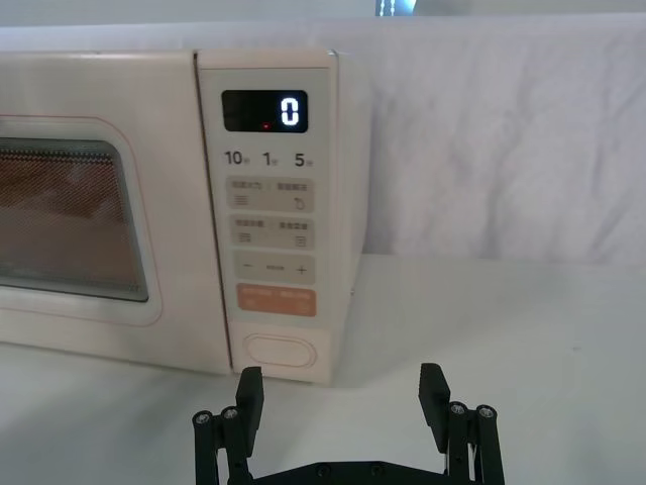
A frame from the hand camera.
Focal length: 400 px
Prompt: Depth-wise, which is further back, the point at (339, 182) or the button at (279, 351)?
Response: button at (279, 351)

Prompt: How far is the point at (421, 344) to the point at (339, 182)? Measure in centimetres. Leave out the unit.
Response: 20.5

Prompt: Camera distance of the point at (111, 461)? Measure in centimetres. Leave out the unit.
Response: 26.7

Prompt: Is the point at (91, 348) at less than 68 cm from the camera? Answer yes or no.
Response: Yes

